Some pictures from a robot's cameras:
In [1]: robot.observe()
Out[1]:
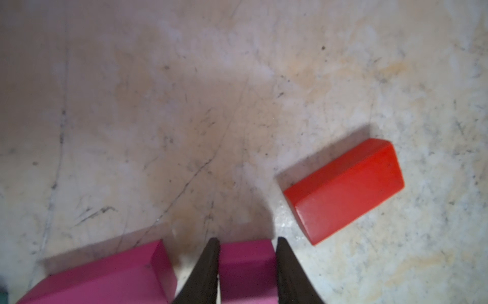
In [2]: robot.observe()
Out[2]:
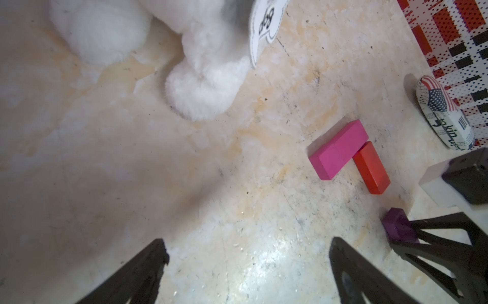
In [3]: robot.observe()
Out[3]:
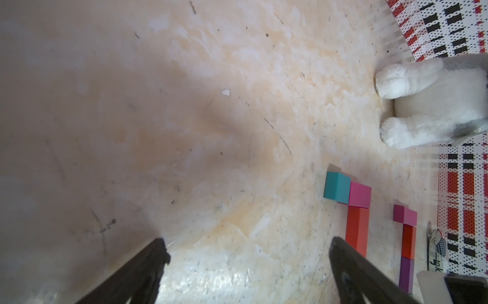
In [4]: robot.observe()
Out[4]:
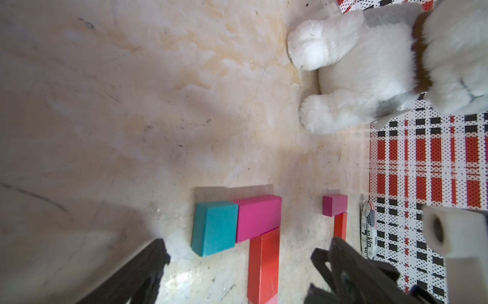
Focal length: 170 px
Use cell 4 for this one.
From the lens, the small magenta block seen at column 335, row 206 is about 28.8 centimeters away.
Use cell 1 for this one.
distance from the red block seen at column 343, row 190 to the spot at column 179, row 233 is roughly 9.1 centimeters
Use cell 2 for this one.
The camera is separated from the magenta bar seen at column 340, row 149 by 19.8 centimeters.
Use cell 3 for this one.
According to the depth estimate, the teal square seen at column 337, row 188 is 19.2 centimeters from the camera.
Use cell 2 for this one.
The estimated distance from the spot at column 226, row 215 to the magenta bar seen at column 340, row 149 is 14.5 centimeters.
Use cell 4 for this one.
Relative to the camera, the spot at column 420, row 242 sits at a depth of 53.4 centimeters.
